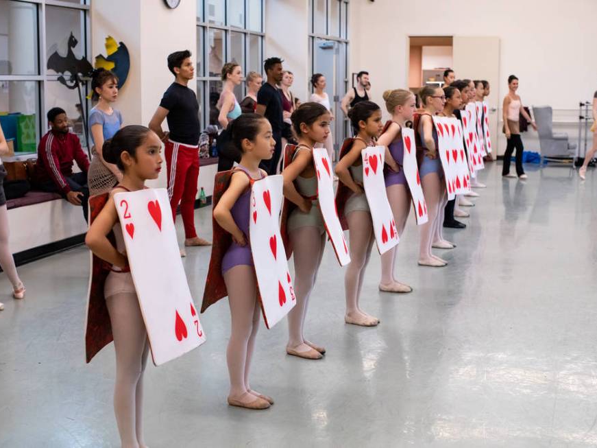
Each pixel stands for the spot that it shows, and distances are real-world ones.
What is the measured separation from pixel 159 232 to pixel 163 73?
5669 mm

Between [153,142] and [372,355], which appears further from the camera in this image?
[372,355]

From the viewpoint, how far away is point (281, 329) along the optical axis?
4679mm

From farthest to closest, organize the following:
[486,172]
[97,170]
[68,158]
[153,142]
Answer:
1. [486,172]
2. [68,158]
3. [97,170]
4. [153,142]

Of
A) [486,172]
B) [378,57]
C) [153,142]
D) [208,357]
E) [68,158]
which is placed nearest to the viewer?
[153,142]

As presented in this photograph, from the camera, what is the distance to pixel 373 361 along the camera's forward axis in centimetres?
412

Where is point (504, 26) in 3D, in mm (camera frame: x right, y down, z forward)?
(4034, -3860, 16270)

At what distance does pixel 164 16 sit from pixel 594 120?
7.28 meters

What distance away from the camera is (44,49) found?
7.30 m

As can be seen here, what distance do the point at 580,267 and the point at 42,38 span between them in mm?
4907

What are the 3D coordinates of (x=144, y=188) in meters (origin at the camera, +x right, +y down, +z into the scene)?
(-0.53, -0.12, 2.83)

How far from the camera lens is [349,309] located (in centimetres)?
479

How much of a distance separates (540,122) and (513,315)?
34.5 feet

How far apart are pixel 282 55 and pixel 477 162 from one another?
5096mm

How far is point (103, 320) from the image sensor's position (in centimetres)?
285

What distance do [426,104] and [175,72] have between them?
1.95 metres

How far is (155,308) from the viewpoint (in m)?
2.72

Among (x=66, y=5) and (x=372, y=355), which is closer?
(x=372, y=355)

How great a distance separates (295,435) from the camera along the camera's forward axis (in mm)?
3209

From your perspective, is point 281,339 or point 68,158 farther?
point 68,158

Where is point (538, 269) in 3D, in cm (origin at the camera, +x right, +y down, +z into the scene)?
(183, 34, 634)

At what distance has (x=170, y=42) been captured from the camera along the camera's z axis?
829 centimetres

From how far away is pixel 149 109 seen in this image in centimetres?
790
